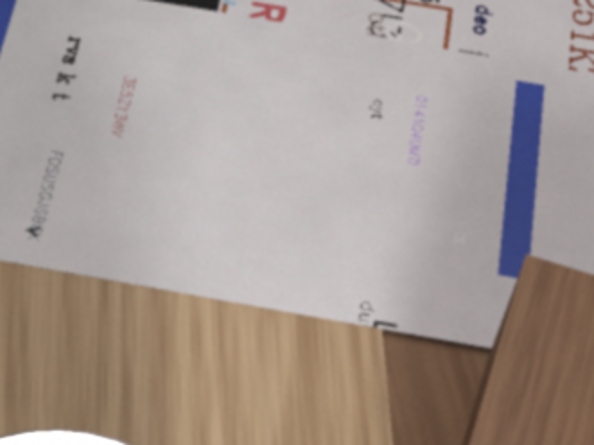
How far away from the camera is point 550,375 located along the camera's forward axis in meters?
0.52

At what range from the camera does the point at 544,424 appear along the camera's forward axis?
50.9 centimetres

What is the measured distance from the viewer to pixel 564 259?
2.009 feet

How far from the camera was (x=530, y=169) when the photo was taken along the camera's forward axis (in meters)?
0.63

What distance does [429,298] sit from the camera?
1.961 ft

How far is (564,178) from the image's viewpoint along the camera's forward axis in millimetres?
631

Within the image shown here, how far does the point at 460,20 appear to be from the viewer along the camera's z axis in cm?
66.8
